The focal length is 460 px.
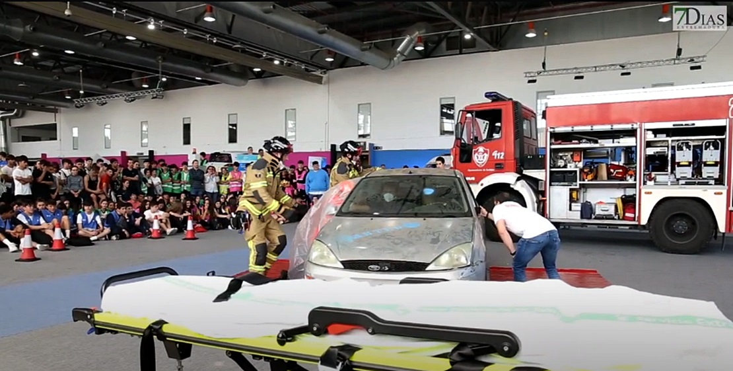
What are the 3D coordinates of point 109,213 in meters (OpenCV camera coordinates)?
(-5.83, 0.64, 10.53)

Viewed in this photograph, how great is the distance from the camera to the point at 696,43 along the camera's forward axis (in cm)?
1254

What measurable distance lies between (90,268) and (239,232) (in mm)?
4592

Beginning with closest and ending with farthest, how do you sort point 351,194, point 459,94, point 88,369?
point 88,369, point 351,194, point 459,94

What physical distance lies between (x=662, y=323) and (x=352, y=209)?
11.8 ft

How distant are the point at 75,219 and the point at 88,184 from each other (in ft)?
4.91

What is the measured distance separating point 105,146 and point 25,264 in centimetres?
2003

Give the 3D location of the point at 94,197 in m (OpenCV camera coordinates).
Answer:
(-6.77, 0.30, 11.52)

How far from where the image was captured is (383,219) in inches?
176

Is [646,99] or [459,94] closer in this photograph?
[646,99]

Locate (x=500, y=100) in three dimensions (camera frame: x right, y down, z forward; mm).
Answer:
(2546, -1622, 8828)

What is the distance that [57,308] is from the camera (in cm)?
484

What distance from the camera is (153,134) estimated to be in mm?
23062

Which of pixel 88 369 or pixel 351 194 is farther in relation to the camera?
pixel 351 194

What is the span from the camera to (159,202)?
11.6m

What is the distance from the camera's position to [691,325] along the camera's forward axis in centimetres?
138

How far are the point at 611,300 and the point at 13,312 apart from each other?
5.46 m

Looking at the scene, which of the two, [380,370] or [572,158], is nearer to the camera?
[380,370]

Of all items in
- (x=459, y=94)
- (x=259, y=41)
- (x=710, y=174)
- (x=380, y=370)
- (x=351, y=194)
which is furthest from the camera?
(x=459, y=94)

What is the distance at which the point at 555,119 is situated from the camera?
28.8 ft

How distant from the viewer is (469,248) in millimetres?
3816

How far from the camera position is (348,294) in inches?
69.8

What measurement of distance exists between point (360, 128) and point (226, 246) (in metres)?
9.59
